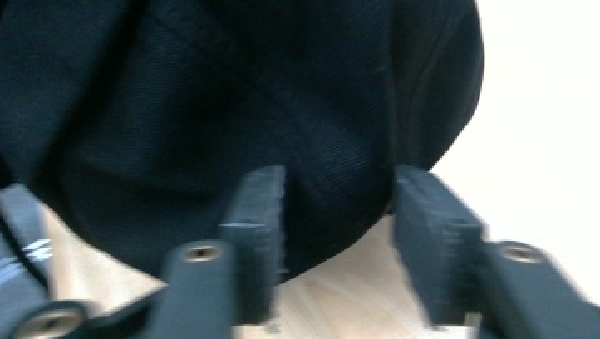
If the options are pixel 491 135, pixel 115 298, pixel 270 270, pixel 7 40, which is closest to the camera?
pixel 270 270

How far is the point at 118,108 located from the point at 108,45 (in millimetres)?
16

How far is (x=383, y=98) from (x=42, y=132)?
0.09 m

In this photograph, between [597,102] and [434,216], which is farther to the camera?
[597,102]

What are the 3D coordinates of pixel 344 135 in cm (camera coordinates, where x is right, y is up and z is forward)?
(1.2, 0.9, 9.7)

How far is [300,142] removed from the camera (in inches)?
3.90

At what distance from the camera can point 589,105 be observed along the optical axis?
0.896 feet

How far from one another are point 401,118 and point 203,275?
74mm

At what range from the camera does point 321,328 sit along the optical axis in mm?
184

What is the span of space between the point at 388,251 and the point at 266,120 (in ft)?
0.46

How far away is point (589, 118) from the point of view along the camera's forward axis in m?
0.26

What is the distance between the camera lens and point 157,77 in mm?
92

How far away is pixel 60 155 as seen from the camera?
10.5cm

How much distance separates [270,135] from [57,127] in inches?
2.26

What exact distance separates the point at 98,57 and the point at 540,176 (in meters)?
0.25

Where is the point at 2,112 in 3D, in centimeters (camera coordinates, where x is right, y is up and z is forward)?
(-8.5, 1.6, 10.4)

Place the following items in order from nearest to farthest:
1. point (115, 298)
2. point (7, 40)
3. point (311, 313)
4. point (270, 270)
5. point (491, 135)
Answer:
point (270, 270)
point (7, 40)
point (311, 313)
point (115, 298)
point (491, 135)

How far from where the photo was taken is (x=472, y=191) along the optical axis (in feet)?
0.76

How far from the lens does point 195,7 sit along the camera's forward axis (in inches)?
3.47

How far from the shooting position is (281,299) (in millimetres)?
200

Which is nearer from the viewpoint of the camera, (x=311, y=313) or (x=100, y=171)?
(x=100, y=171)

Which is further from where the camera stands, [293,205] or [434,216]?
[293,205]

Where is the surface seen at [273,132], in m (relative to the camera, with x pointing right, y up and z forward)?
(-0.007, 0.010, 0.101)
